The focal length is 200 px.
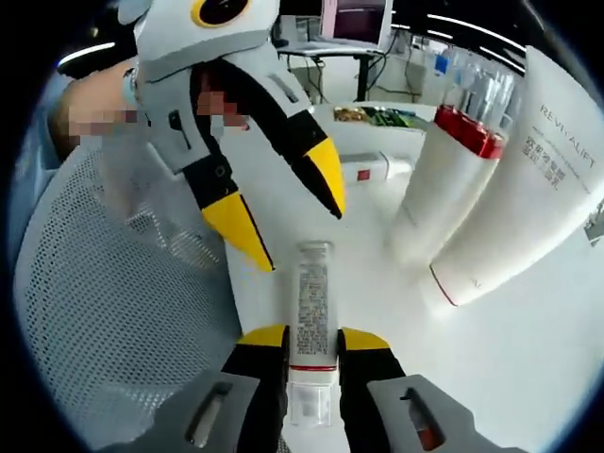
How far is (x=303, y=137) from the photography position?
104 millimetres

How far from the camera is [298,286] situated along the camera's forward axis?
0.398 ft

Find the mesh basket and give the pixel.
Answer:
[113, 311]

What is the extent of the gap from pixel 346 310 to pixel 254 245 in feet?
0.291

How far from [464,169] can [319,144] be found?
0.269 ft

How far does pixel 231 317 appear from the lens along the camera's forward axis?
0.480 feet

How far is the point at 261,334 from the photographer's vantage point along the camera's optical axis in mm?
89

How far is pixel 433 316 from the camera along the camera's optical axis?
0.446 feet

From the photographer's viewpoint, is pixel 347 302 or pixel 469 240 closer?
pixel 469 240

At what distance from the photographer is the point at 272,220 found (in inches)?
7.54

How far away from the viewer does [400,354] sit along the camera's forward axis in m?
0.122

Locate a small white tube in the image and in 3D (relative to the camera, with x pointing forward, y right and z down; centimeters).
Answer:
[310, 307], at (11.4, -0.2, 4.2)

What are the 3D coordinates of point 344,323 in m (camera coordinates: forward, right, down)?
(0.138, 0.023, 0.065)

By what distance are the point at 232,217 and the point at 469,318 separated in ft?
0.668

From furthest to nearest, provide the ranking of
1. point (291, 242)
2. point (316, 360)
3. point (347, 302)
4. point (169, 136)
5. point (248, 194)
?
point (248, 194)
point (291, 242)
point (347, 302)
point (316, 360)
point (169, 136)

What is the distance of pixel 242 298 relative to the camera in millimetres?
150

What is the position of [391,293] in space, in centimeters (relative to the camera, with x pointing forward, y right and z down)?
(14.9, 6.2, 4.7)

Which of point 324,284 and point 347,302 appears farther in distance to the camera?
point 347,302

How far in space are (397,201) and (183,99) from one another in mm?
211
